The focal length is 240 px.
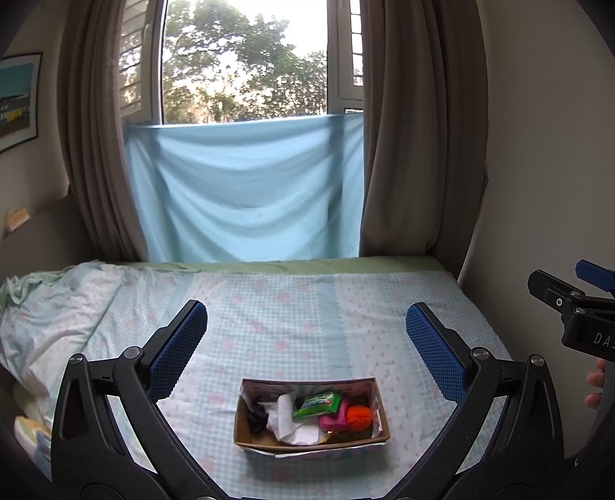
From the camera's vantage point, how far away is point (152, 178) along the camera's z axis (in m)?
1.052

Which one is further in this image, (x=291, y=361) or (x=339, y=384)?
(x=291, y=361)

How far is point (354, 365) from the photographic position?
598mm

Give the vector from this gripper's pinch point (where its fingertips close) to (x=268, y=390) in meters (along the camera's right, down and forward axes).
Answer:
(-0.097, 0.342, 0.349)

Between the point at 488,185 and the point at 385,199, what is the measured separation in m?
0.507

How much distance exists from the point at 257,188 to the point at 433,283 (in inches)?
35.84

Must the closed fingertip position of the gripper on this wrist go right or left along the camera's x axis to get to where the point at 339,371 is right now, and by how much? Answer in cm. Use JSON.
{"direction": "right", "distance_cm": 8.9}

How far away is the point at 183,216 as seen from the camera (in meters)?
1.164

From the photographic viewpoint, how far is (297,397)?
0.491 meters

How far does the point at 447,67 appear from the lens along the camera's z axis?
2.194 ft

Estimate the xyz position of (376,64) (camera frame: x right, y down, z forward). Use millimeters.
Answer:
(258, -646, 695)

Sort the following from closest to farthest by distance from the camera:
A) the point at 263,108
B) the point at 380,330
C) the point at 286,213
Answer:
the point at 380,330
the point at 263,108
the point at 286,213

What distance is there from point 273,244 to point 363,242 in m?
0.473

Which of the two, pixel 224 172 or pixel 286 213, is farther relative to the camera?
pixel 286 213

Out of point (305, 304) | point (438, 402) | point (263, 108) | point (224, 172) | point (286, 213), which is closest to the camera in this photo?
point (438, 402)

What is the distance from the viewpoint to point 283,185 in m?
1.122

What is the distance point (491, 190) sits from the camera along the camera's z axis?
806mm

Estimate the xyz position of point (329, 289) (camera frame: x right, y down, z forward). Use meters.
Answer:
(0.081, 0.204, 0.887)

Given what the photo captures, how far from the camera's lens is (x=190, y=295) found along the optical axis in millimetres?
848

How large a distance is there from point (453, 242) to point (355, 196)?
547mm

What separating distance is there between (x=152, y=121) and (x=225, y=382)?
1.214 meters

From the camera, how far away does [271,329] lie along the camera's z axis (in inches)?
28.58

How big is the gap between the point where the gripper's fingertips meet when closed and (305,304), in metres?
0.726

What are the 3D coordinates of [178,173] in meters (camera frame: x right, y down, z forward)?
(-0.664, -0.316, 1.054)

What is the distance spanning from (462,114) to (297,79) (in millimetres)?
757

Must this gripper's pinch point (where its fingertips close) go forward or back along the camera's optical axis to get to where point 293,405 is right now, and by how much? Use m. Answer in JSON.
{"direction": "forward", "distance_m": 0.329}

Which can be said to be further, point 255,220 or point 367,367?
point 255,220
